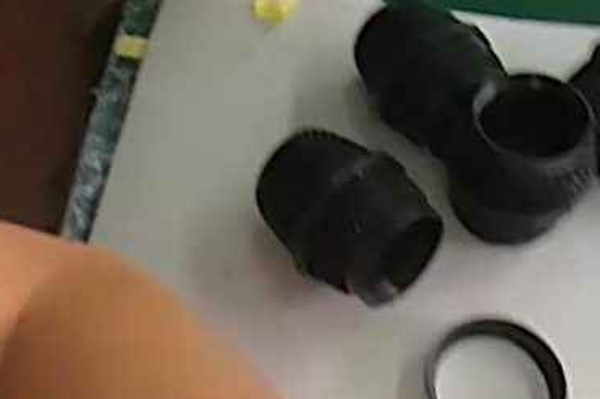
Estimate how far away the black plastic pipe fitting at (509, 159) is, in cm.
33.5
